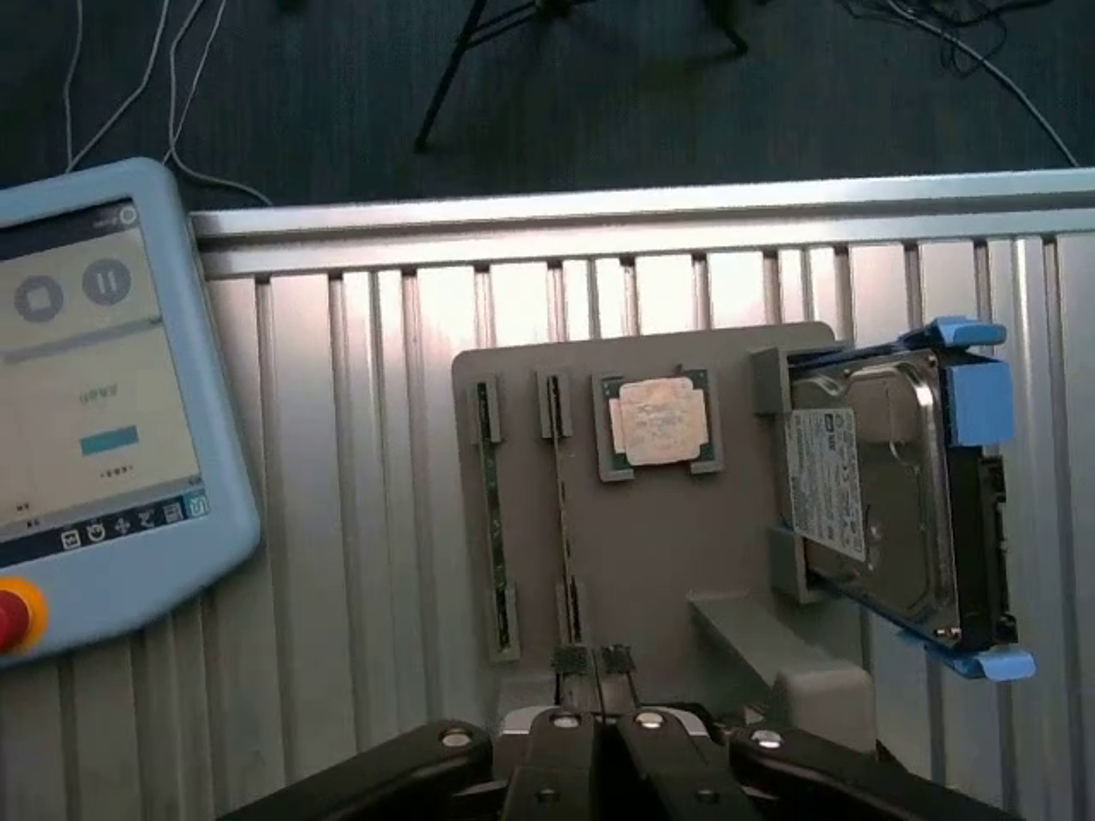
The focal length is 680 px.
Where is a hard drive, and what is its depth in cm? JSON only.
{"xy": [892, 426], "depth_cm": 23.9}
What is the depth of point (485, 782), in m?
0.099
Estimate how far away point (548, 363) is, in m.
0.361
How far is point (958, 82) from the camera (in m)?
1.223
